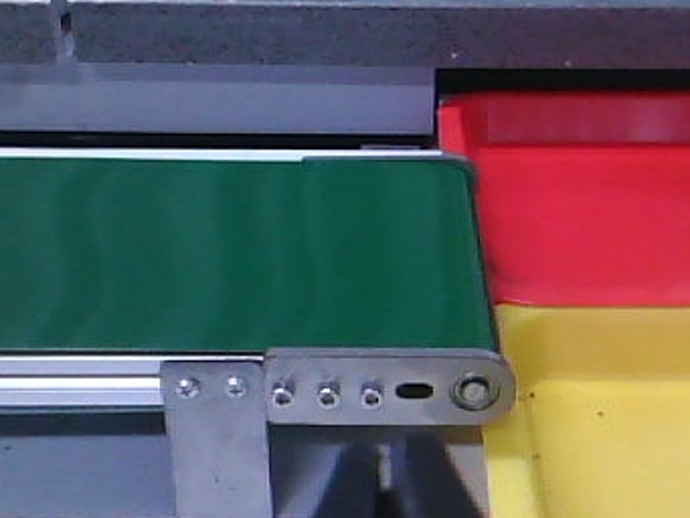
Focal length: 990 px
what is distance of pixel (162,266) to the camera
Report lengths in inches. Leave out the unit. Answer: 14.7
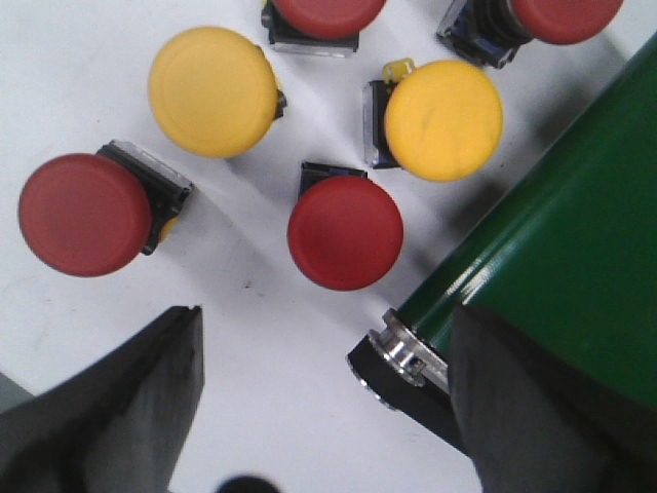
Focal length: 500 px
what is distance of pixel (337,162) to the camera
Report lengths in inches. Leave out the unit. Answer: 9.3
